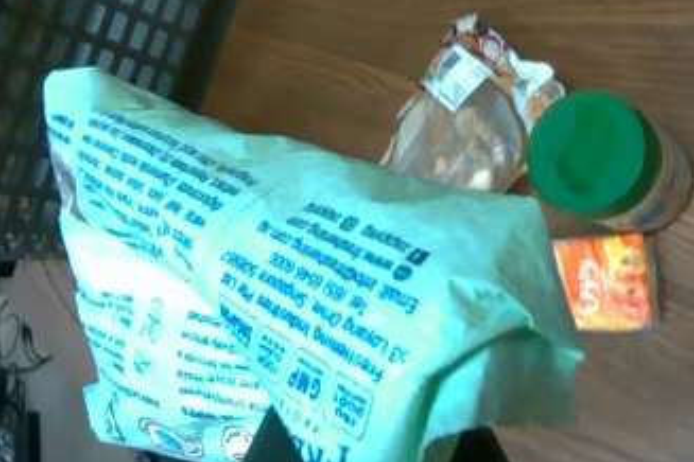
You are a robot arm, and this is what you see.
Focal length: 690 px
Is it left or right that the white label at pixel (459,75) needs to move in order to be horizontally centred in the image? left
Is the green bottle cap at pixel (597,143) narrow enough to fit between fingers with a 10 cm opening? yes
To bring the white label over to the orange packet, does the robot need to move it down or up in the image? down
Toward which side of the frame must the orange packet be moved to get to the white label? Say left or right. left
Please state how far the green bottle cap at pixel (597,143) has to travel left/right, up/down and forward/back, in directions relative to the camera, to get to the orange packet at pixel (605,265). right by 1.7 cm, then down by 7.0 cm, then forward by 4.1 cm
